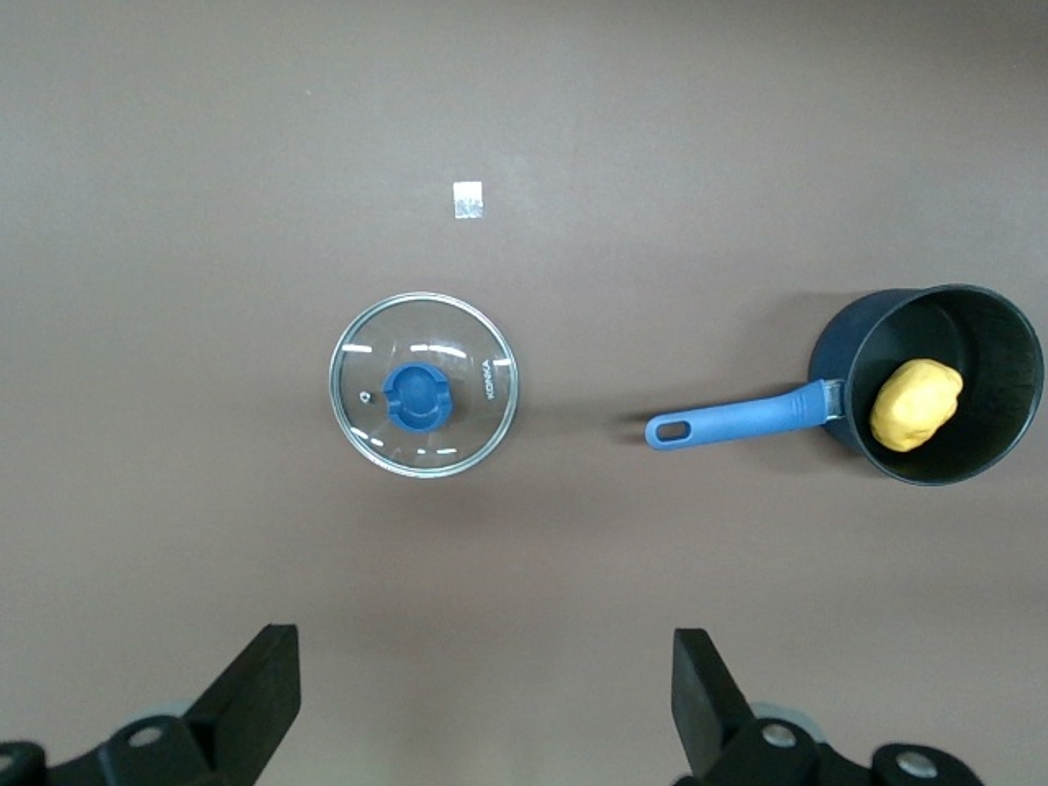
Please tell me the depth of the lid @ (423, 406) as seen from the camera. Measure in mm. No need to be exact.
537
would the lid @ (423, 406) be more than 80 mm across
yes
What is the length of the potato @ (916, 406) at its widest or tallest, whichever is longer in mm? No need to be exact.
86
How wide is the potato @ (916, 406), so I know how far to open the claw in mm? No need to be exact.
60
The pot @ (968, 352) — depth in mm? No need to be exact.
576
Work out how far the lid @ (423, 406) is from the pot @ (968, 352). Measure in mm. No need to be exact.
496
